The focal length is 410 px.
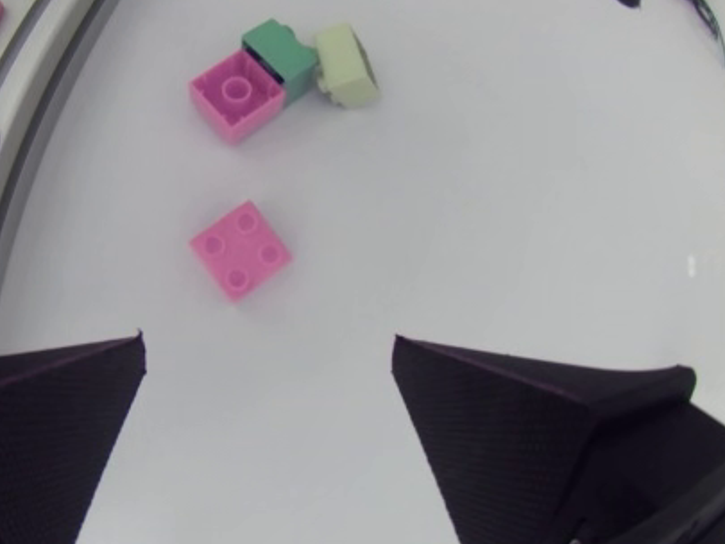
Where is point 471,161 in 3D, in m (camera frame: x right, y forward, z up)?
(0.063, 0.219, 0.060)

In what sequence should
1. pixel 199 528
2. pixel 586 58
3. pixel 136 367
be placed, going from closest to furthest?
pixel 136 367
pixel 199 528
pixel 586 58

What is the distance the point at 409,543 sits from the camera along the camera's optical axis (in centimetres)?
19.1

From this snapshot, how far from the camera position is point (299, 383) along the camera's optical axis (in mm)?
180

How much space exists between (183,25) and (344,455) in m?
0.238

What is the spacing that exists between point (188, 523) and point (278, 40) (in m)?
0.233

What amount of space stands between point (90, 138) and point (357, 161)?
0.134 metres

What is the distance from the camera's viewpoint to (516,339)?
0.717ft

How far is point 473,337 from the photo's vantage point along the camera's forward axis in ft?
0.687

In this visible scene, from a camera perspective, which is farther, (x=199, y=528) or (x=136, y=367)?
(x=199, y=528)

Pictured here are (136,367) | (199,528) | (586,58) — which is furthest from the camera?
(586,58)

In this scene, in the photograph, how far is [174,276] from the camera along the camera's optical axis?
166mm

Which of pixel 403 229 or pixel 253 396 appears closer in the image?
pixel 253 396

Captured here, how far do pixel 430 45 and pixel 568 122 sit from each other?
0.115 meters

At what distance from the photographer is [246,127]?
0.168m

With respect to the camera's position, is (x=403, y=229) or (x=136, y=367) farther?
(x=403, y=229)

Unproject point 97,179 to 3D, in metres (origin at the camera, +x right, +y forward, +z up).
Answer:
(-0.122, 0.157, 0.043)

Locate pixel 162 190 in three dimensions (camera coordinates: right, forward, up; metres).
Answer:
(-0.090, 0.167, 0.037)

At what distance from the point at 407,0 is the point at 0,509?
0.959ft

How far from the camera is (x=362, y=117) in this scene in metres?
0.201

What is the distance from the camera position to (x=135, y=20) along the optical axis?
0.166 meters

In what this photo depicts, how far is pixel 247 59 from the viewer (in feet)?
0.530

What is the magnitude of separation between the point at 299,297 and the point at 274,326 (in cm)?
1.7
